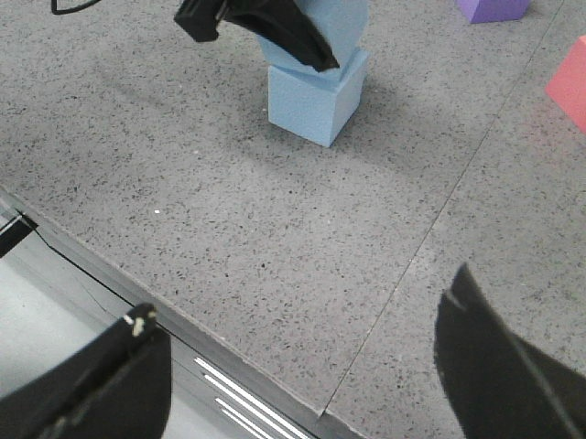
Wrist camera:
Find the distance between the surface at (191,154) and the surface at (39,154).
Looks like 120 mm.
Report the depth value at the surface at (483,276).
The camera is 322 mm from the surface at (483,276).
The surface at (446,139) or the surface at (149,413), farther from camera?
The surface at (446,139) is further away.
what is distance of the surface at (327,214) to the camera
The depth is 345 mm.
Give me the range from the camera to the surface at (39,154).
Estimated at 365 mm.
